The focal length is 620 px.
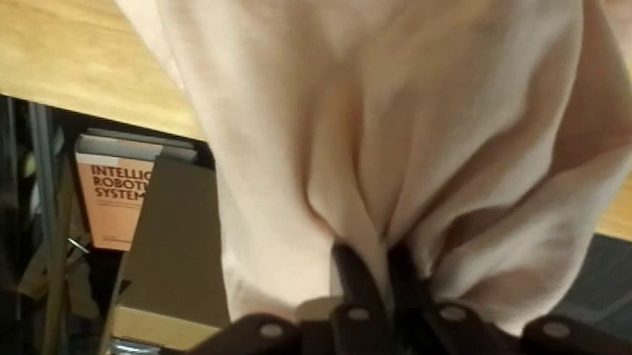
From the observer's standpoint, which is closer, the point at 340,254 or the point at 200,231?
the point at 340,254

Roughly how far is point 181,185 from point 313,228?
75.7 cm

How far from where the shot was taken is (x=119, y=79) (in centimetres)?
39.7

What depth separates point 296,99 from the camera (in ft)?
0.492

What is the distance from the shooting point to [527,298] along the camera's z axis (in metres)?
0.162

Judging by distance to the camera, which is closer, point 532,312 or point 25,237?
point 532,312

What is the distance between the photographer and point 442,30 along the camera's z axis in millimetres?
143

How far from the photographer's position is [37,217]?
1.762 m

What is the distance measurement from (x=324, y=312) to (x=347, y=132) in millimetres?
43

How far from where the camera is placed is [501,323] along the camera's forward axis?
16.2 cm

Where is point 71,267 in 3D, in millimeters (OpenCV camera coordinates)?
(-652, 241, 1601)

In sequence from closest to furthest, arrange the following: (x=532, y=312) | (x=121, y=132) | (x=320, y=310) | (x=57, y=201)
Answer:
(x=320, y=310) < (x=532, y=312) < (x=121, y=132) < (x=57, y=201)

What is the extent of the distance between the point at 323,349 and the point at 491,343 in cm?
3.2

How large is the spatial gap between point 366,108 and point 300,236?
3.8 cm

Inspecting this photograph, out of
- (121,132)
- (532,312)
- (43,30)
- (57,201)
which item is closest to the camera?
(532,312)

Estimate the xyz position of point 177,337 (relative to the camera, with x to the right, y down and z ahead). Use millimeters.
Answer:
(-181, 209, 790)

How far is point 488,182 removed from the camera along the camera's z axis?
5.89 inches

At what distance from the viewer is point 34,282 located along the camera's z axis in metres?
1.846

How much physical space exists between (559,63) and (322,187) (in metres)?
0.060

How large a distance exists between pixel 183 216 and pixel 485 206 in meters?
0.742

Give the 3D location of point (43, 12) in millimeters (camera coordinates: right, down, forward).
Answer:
(-162, -99, 362)

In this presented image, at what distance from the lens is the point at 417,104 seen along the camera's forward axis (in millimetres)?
145

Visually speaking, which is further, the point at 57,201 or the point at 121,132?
the point at 57,201
